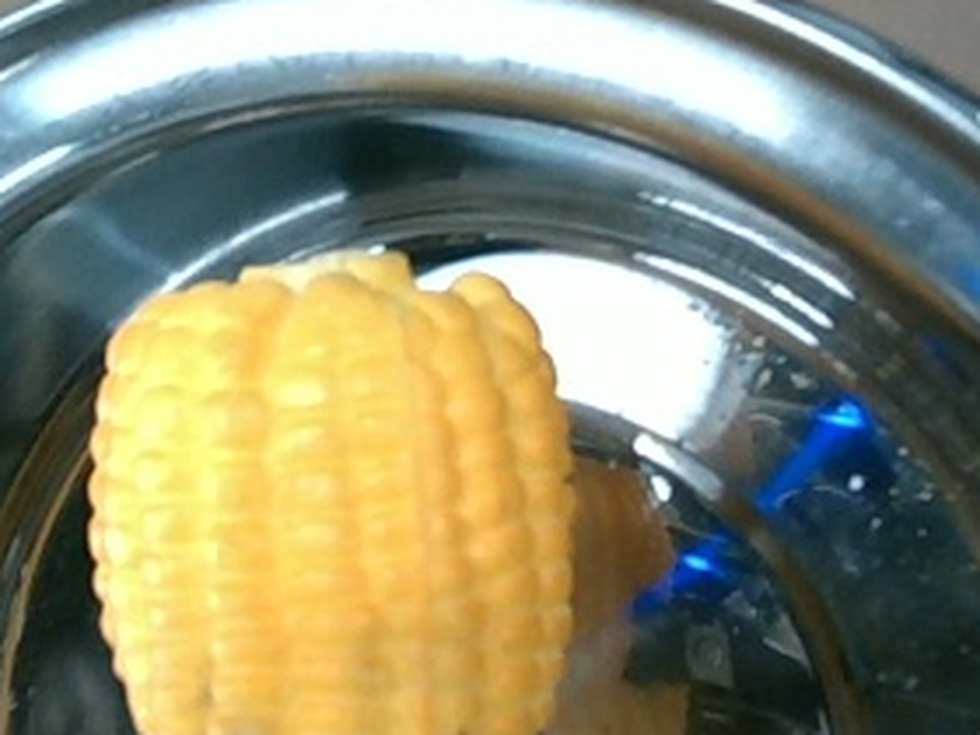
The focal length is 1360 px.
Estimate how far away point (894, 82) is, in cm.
14.5
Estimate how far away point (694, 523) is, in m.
0.232
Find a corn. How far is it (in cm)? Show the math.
Position in the image: (327, 446)
Endpoints: (127, 693), (554, 693)
Size in the image = 554 − 127 = 427 px
True size ≈ 4.1 cm
Depth = focal length × true size / size in the image = 1360 × 4.1 / 427 = 13.1 cm
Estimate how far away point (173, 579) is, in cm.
12.7
